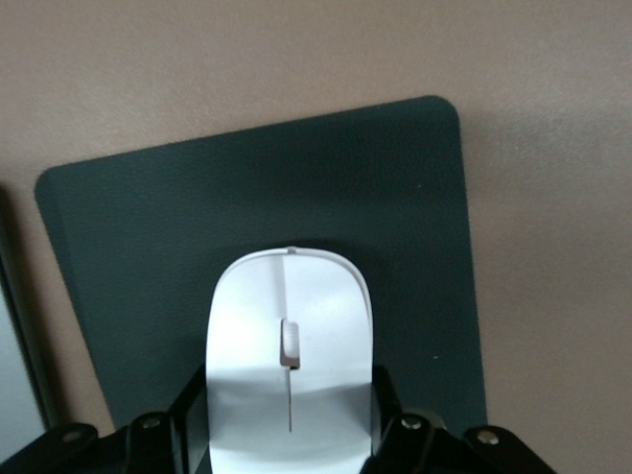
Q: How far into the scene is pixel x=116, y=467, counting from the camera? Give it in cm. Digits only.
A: 10.2
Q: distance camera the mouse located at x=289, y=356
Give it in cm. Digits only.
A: 13.2
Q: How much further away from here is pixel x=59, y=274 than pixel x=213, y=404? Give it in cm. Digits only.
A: 2.6
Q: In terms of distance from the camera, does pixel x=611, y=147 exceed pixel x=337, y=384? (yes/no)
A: yes
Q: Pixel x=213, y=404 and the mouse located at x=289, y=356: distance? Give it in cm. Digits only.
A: 3.1
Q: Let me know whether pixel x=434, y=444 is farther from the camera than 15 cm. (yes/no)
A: no
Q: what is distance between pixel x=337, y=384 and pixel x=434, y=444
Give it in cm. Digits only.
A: 3.7
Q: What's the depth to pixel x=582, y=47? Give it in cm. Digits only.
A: 15.3
